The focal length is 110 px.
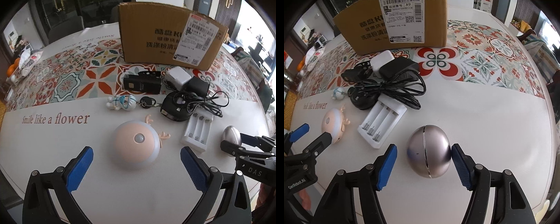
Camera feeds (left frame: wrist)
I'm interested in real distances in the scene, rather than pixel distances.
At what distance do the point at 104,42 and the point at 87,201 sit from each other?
463mm

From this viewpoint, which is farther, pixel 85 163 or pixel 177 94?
pixel 177 94

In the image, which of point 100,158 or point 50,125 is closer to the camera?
point 100,158

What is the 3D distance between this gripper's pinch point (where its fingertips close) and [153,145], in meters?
0.02

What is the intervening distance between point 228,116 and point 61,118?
1.220ft

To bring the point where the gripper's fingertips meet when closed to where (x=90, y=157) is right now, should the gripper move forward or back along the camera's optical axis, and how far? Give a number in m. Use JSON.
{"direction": "back", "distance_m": 0.030}

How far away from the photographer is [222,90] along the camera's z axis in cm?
21.0

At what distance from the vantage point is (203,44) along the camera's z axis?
15.7cm

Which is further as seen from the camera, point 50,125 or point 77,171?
point 50,125

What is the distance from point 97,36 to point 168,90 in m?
0.42

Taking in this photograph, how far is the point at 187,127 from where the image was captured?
6.47 inches

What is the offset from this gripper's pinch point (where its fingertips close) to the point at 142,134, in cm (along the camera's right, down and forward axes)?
(0.7, -1.2, 0.6)

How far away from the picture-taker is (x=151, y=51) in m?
0.20

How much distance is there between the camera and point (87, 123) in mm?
180

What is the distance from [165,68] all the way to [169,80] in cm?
6.1

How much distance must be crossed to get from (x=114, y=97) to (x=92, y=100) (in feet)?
0.17

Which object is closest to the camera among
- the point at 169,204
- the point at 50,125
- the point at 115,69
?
the point at 169,204

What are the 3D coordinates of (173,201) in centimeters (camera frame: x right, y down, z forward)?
(5.8, 13.3, 12.1)

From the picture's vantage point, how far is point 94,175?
0.14 metres

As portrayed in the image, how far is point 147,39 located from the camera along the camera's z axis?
17.3 centimetres

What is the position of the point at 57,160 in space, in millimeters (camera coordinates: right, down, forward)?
(-152, 83, 149)

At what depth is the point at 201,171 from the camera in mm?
63

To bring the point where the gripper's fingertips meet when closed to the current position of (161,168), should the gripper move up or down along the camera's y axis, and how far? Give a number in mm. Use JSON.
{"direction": "down", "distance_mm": 44}

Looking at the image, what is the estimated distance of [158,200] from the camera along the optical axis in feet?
0.41

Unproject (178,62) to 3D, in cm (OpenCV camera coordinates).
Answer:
(10.3, -13.5, 22.6)

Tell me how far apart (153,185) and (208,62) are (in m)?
0.30

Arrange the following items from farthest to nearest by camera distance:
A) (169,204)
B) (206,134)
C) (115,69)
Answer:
1. (115,69)
2. (206,134)
3. (169,204)
